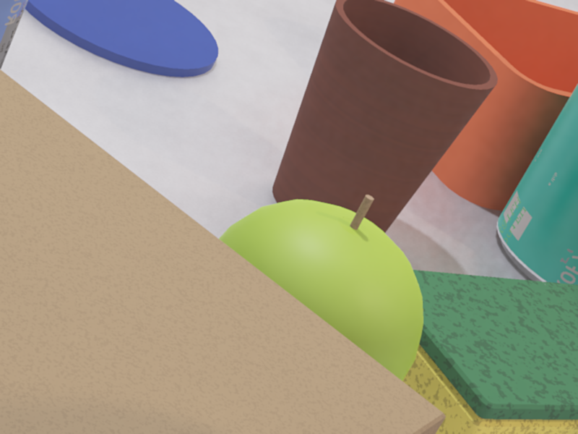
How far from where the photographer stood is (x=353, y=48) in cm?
51.2

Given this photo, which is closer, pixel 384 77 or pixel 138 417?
pixel 138 417

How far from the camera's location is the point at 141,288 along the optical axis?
34.7 centimetres

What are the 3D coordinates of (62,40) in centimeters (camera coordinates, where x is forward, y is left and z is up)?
(59.3, 9.1, 7.1)

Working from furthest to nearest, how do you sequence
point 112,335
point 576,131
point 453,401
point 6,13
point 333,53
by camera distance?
1. point 576,131
2. point 333,53
3. point 6,13
4. point 453,401
5. point 112,335

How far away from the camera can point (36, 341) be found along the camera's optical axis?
0.31 meters

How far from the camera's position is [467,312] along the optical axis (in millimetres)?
478

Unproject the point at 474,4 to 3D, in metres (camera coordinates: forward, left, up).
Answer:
(0.715, -0.089, 0.102)

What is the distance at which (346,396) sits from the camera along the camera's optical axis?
346 mm

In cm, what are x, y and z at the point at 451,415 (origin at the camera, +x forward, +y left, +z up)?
(44.3, -4.8, -5.9)

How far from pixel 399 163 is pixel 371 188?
14 mm

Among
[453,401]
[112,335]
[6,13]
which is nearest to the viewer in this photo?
[112,335]

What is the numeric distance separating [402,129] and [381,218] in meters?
0.04

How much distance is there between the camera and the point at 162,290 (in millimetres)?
350

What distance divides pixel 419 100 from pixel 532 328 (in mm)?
87

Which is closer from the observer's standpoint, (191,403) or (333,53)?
(191,403)

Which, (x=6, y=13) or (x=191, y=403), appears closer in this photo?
(x=191, y=403)

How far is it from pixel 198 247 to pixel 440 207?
256 millimetres

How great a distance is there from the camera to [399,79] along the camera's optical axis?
506mm

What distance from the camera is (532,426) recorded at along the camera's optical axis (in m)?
0.45

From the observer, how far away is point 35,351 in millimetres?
307

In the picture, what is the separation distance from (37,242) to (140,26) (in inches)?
11.82

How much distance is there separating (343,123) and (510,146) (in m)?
0.13
